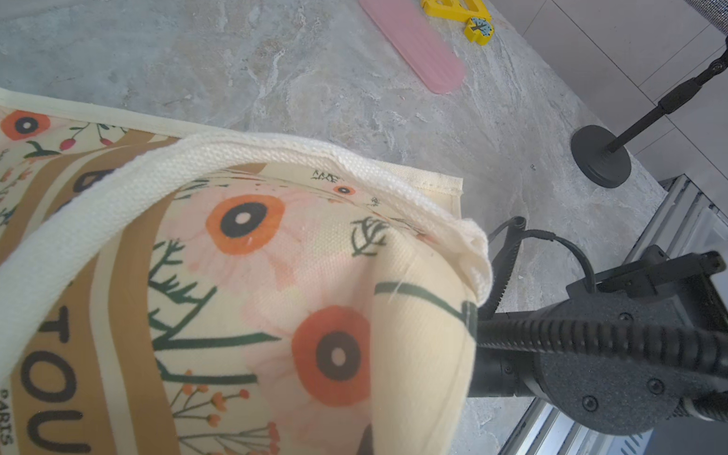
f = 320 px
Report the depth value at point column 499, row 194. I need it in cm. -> Roughly 45.6 centimeters.
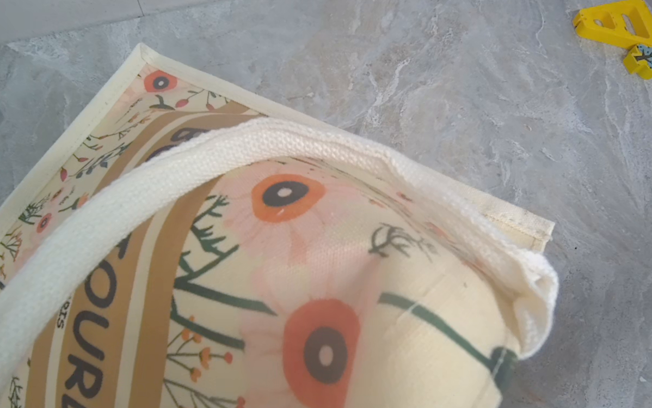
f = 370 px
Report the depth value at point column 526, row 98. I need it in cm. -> Roughly 49.8 centimeters.
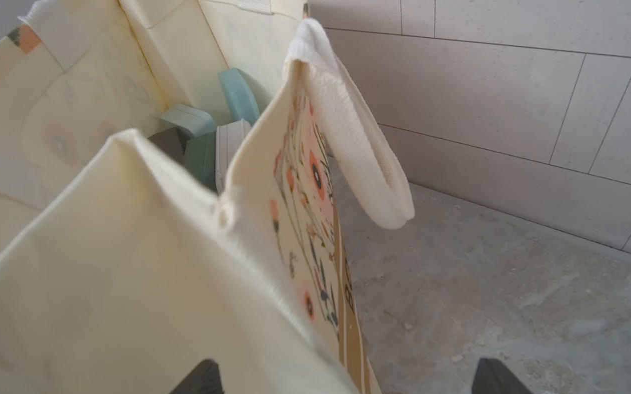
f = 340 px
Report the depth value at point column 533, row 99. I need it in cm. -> Roughly 30.2 centimeters.
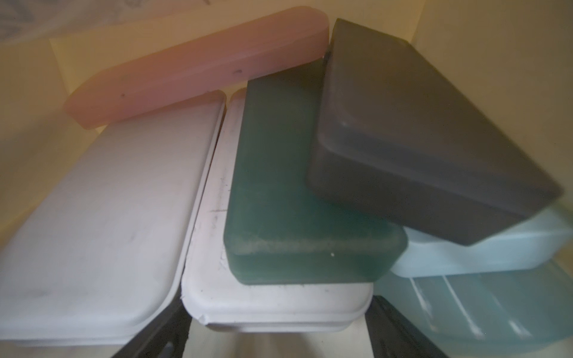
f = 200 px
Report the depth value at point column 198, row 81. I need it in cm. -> Roughly 13.4 centimeters.
